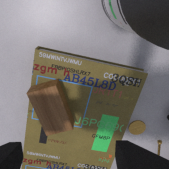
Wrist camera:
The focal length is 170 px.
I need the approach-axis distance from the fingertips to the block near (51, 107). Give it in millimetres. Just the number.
59
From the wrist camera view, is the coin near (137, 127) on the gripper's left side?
No
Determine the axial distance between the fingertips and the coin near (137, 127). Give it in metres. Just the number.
0.093
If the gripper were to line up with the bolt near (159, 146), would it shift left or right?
right
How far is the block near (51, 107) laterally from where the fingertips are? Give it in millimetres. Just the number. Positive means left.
22
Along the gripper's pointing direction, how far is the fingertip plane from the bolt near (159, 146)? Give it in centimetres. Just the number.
9.4
